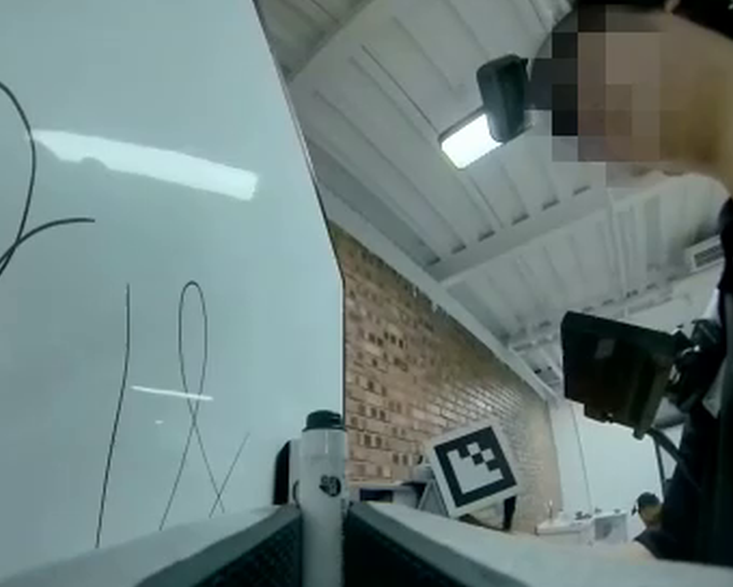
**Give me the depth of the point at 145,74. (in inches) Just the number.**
6.1

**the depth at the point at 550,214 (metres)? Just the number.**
2.636

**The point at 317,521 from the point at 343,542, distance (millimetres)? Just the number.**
12

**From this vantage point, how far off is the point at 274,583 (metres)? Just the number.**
0.069

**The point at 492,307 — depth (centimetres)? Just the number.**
353.5

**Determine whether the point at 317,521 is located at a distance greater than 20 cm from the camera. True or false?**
False.

